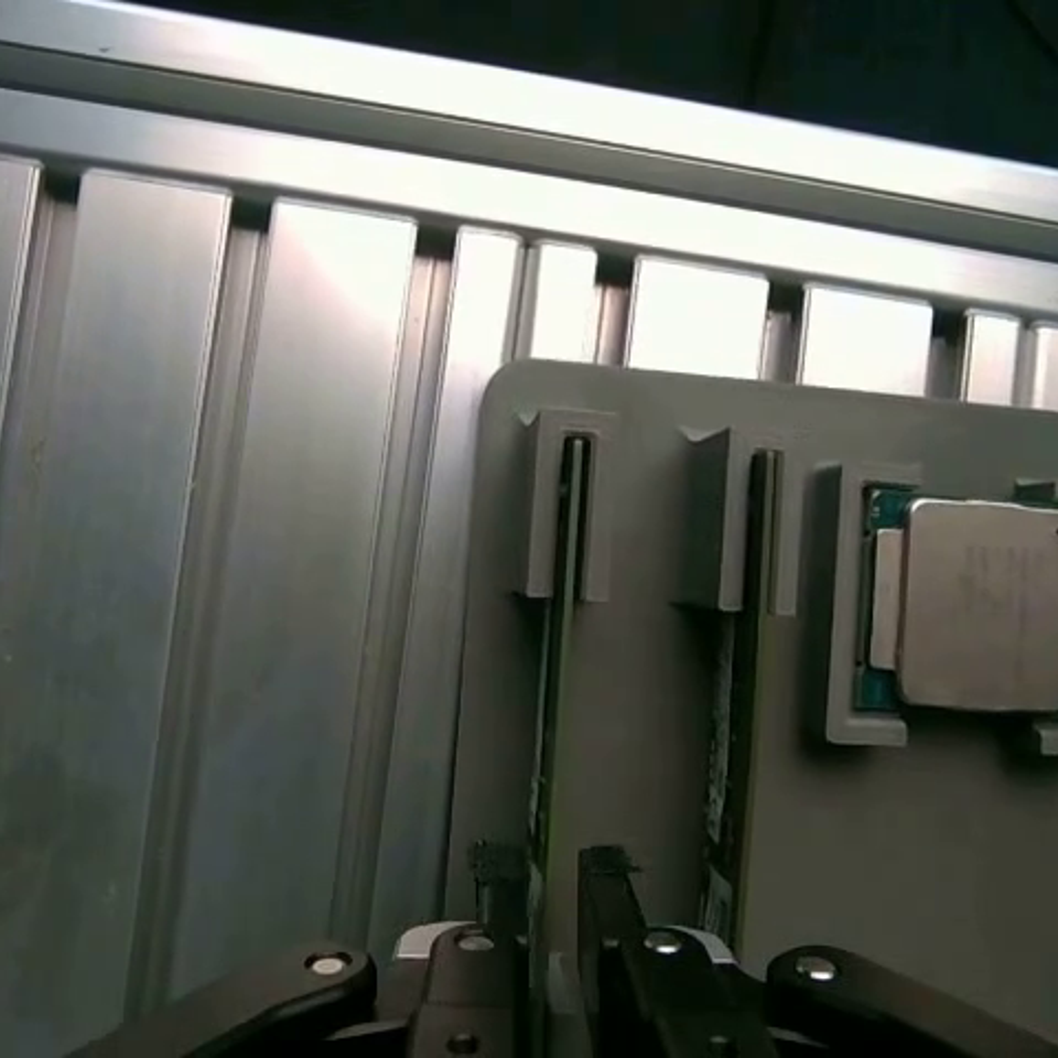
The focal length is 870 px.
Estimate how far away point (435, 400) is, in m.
0.19
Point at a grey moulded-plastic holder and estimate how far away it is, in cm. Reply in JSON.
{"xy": [984, 860], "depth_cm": 18.8}
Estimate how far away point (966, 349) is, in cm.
20.0
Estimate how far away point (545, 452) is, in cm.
16.3
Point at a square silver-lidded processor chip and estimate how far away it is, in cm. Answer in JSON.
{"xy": [988, 567], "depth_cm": 17.6}
